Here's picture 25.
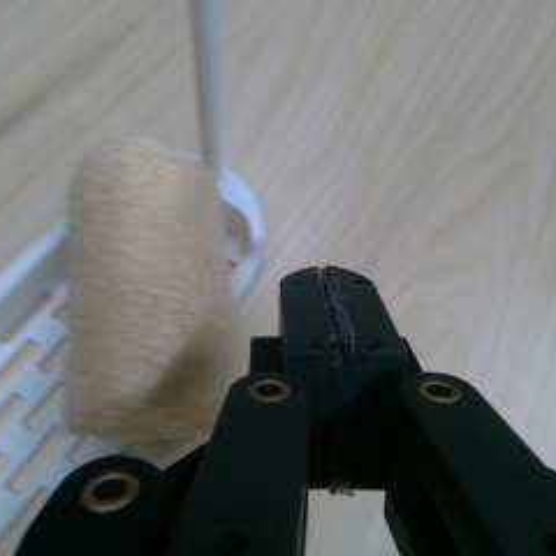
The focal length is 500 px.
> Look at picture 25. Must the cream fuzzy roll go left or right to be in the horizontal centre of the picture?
right
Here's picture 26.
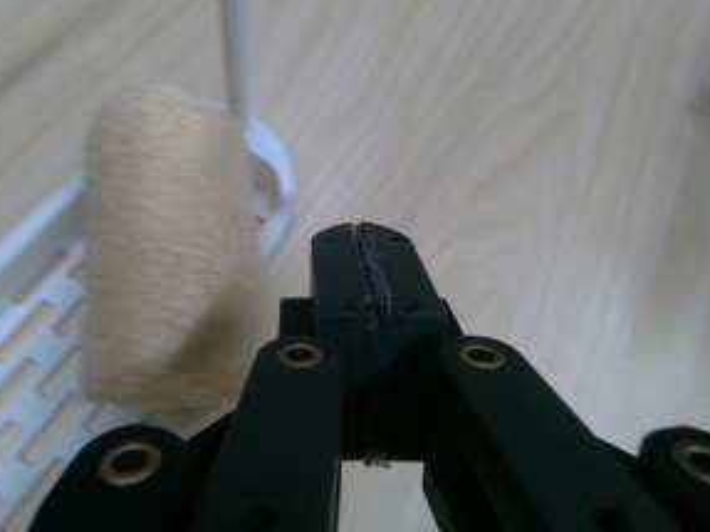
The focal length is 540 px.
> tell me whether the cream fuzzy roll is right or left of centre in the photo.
left
